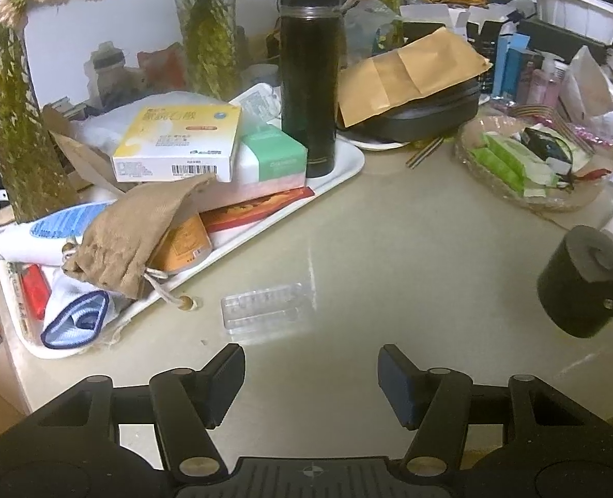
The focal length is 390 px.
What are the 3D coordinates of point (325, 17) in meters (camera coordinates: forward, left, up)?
(0.336, -0.019, 0.234)

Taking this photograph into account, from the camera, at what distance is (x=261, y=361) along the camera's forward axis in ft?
0.884

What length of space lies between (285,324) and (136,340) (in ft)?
0.399

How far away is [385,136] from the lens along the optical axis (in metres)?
0.484

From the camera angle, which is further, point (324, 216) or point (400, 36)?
point (400, 36)

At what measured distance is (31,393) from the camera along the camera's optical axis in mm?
236

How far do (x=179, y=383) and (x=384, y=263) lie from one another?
0.271 metres

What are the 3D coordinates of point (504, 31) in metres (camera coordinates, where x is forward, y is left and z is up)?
(0.593, -0.386, 0.434)

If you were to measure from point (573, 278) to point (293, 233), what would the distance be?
0.851 ft

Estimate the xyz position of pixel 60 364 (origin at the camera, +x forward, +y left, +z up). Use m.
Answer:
(0.259, 0.204, -0.093)

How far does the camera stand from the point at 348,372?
0.262 meters

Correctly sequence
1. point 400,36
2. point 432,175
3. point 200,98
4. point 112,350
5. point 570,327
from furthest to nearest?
point 400,36
point 432,175
point 200,98
point 112,350
point 570,327

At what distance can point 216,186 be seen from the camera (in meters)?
0.358

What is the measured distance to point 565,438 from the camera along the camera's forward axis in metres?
0.056

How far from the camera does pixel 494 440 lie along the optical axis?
20.9 centimetres

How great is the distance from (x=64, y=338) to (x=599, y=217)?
23.35 inches

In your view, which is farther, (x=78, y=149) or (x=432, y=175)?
(x=432, y=175)

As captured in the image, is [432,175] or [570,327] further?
[432,175]

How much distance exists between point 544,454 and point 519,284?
0.310m

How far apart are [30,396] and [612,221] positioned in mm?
627

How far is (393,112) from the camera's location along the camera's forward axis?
451 mm

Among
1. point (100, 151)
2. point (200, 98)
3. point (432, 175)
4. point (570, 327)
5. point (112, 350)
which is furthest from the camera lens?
point (432, 175)

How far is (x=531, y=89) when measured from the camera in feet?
1.967
